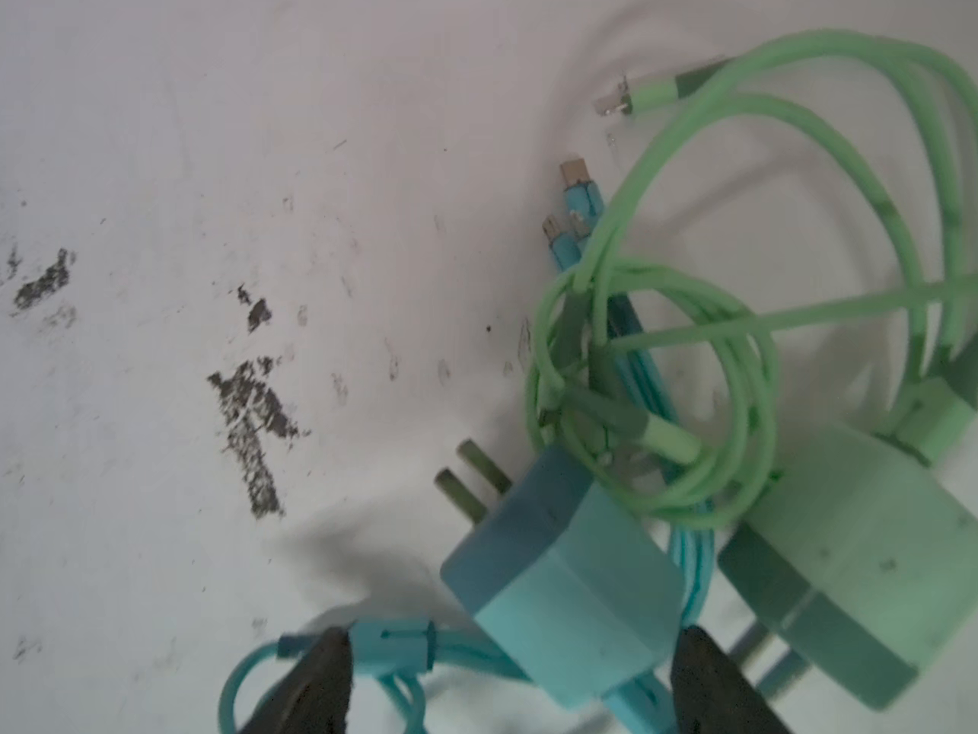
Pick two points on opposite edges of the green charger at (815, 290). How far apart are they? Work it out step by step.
Physical span ≈ 14.0 cm
Opposite edges: (730, 581), (890, 39)
Span in pixels = √((890 - 730)² + (581 - 39)²) = 565 px
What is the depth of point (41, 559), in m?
0.171
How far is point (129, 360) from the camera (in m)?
0.169
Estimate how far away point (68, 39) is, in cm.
17.8
